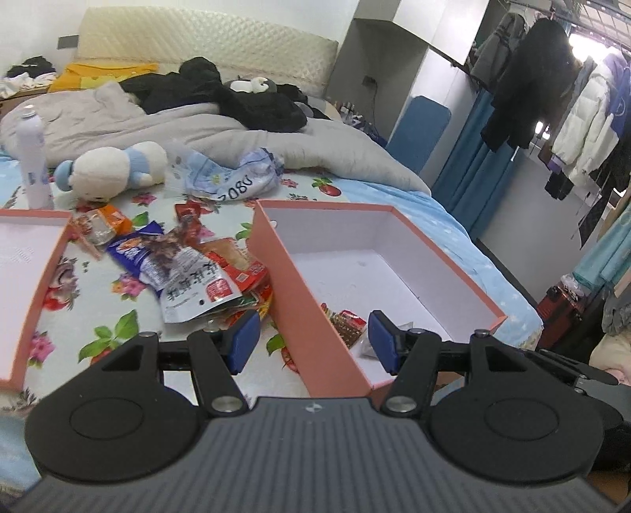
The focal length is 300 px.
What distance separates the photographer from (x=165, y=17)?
1.23m

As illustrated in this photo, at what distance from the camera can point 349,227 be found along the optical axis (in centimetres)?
60.1

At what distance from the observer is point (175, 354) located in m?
0.09

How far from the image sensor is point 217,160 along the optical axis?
713 mm

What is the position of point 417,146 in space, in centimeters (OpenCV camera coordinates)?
(67.9, -68.5, 180.8)

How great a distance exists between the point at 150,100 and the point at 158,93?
0.04 metres

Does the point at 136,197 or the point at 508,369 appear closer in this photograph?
the point at 508,369

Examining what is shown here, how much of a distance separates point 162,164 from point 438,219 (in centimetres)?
87.2

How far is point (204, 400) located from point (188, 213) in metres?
0.51

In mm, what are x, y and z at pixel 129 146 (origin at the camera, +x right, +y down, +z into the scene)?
(-436, -240, 564)

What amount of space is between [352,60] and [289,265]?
2.14 metres

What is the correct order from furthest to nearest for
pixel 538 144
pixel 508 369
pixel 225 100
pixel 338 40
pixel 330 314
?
1. pixel 338 40
2. pixel 538 144
3. pixel 225 100
4. pixel 330 314
5. pixel 508 369

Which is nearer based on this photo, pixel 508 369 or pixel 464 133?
pixel 508 369

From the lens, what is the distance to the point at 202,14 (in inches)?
52.27

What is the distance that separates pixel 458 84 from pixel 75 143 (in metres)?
2.42

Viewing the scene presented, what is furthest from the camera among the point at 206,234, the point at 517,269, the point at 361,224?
the point at 517,269

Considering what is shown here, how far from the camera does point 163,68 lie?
1447 mm

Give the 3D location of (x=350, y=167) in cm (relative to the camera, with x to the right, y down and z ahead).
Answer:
(11.6, -26.8, 94.4)

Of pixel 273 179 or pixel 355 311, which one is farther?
pixel 273 179

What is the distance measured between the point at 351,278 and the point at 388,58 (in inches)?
81.80

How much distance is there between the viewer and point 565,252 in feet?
5.29

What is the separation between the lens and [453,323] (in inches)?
19.53

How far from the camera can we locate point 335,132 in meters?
1.13
